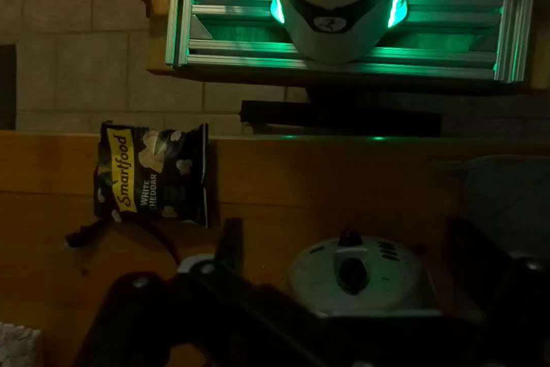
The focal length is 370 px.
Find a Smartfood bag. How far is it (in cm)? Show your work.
Pixel: (152, 176)
Endpoints: (94, 172), (206, 175)
Span in the image = √((206 − 94)² + (175 − 172)²) = 112 px
Actual span ≈ 14.0 cm
Depth = focal length × actual span / span in the image = 370 × 14.0 / 112 = 46.2 cm
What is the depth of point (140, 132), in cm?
45.4
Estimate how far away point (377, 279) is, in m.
0.295
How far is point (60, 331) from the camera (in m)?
0.519
